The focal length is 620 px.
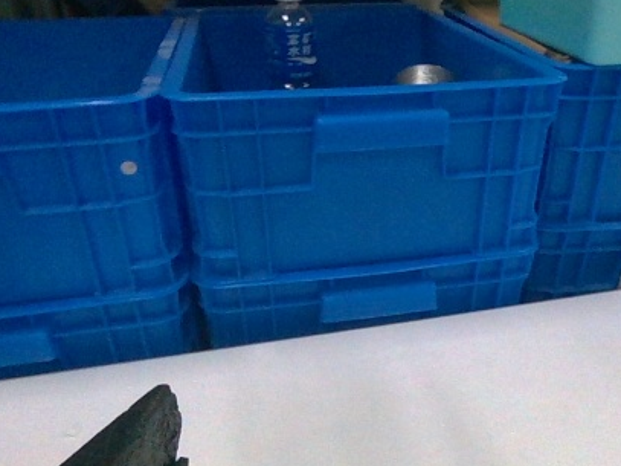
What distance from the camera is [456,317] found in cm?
55.1

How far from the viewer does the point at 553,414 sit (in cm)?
43.8

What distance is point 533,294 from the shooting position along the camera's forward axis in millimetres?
628

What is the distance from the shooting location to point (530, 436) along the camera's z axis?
42.1cm

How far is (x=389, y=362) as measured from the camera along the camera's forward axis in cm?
50.1

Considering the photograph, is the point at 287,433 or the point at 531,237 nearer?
the point at 287,433

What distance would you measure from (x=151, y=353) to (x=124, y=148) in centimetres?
18.2

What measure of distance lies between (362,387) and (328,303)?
0.09 metres

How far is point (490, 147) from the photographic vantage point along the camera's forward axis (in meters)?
0.50

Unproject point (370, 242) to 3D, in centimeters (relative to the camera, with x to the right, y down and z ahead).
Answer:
(5.2, 0.8, 53.1)

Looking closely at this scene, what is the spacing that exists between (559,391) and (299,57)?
503 mm

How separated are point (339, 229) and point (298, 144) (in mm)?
84

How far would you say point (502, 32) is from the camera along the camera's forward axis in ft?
2.24

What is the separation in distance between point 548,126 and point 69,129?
37.0cm

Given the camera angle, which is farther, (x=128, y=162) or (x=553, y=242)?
(x=553, y=242)

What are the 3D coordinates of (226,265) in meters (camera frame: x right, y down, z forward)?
(-0.068, 0.027, 0.525)

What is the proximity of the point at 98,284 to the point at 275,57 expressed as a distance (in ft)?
1.28

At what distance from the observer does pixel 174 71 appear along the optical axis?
1.740 ft

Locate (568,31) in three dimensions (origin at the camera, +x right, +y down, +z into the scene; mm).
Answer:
(233, -183, 543)

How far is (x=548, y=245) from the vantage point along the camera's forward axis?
60.1 cm

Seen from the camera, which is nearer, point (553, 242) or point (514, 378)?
point (514, 378)
